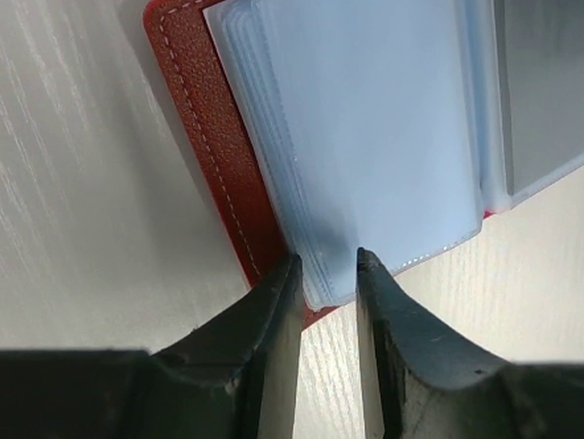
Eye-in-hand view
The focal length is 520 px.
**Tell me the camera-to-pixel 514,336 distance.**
227 millimetres

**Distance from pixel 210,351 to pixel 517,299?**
175 millimetres

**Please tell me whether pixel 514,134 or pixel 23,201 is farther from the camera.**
pixel 514,134

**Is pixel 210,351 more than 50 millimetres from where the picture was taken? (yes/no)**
yes

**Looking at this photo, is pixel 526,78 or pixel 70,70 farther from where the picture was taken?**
pixel 526,78

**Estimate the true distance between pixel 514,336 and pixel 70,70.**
205 millimetres

